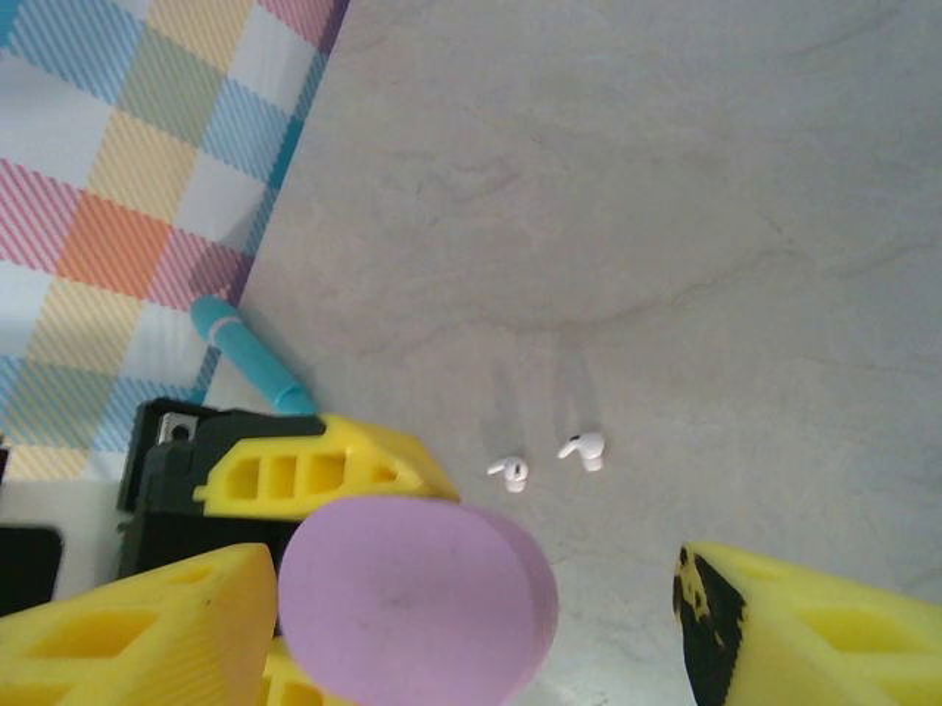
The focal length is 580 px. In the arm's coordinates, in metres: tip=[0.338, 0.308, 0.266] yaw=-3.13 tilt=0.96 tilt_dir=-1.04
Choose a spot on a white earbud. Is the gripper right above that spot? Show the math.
White earbud: at (590, 444)
Where the gripper would land: (523, 570)
Offset right in the picture ≈ -0.083 m, ignoring height (the point only appears right of the landing spot because of the viewpoint)
Offset up in the picture ≈ 0.063 m
Picture right, in the arm's axes = (cos(yaw), sin(yaw)) = (cos(-3.13), sin(-3.13)) = (-1.000, -0.012)
Picture up, in the arm's axes = (-sin(yaw), cos(yaw)) = (0.012, -1.000)
Move = offset right * picture right + offset up * picture up = -0.083 * (-1.000, -0.012) + 0.063 * (0.012, -1.000) = (0.084, -0.062) m
Goal = tip + move = (0.338, 0.308) + (0.084, -0.062) = (0.422, 0.246) m
Distance to move = sqrt(0.084^2 + (-0.062)^2) = 0.104 m
Lined up (within 0.02 m)? 0.104 >= 0.02, so no
